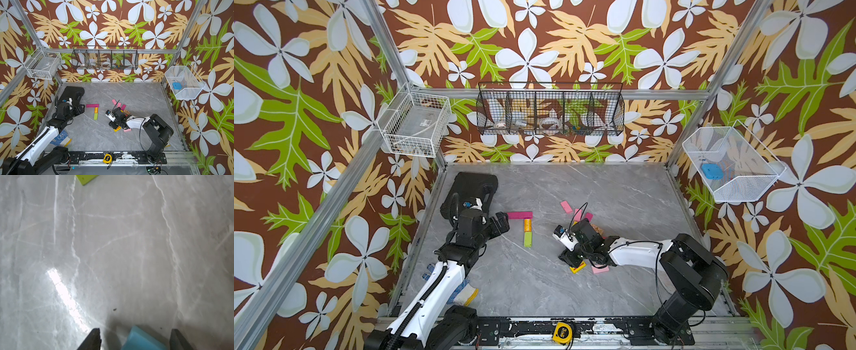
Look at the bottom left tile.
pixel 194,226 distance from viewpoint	107 mm
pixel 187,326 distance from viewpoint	99 mm
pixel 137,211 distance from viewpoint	119 mm
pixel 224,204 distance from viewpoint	105 mm
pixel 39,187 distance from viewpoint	141 mm
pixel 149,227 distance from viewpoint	115 mm
